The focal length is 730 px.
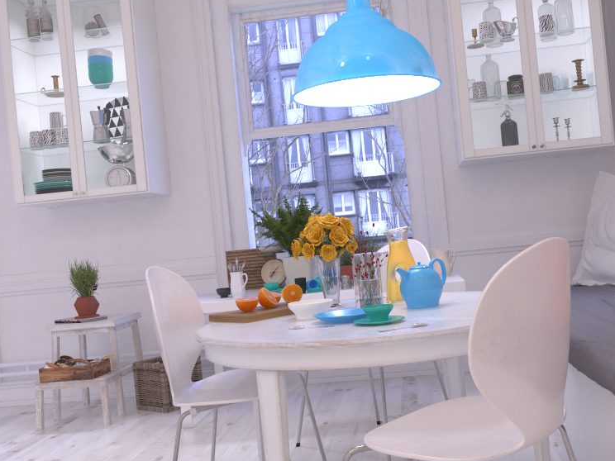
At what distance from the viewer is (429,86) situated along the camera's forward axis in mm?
2832

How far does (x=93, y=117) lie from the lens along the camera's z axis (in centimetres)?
432

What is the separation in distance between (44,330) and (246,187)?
1.59 metres

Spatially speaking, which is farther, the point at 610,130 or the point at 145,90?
the point at 145,90

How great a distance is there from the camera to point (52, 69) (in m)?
4.35

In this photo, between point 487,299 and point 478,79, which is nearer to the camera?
point 487,299

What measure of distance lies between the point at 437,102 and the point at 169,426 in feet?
7.93

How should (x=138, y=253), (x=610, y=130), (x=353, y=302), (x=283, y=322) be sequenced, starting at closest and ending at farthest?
(x=283, y=322) < (x=353, y=302) < (x=610, y=130) < (x=138, y=253)

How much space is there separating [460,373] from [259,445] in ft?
2.59

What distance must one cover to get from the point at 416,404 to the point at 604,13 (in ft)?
8.41

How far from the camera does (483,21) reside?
4.00 m

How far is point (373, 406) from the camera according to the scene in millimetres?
3720

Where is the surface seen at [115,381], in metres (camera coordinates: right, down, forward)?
(-1.06, 0.84, 4.12)

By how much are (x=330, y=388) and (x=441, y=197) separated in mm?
1320

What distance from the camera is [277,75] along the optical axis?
4.72 metres

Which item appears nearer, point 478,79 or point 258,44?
point 478,79

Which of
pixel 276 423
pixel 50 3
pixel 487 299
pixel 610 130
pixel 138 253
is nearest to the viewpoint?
pixel 487 299

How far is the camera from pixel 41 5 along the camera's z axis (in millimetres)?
4361

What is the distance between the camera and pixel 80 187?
14.2ft

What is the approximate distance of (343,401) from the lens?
392cm

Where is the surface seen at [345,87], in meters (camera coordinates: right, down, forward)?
(0.16, -0.58, 3.00)

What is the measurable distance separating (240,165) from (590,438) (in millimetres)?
2871

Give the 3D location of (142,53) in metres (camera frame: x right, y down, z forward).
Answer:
(-0.97, -1.05, 4.39)
